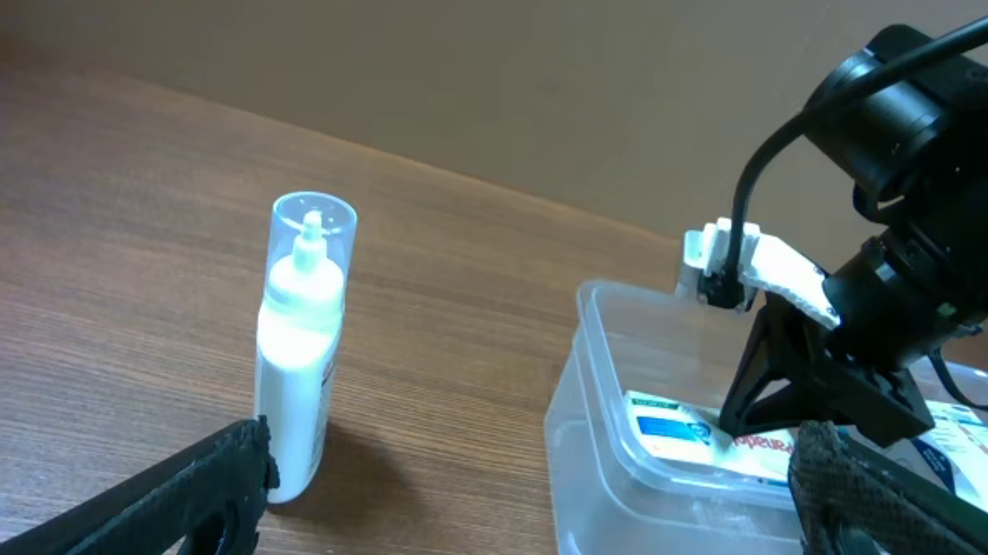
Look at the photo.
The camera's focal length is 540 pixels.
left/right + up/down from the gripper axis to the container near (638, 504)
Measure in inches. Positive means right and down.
[1.6, 4.1]
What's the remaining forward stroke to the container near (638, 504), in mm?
74
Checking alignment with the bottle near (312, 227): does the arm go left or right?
left
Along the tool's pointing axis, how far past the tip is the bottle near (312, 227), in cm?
11.1
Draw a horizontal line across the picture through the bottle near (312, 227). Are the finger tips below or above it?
below
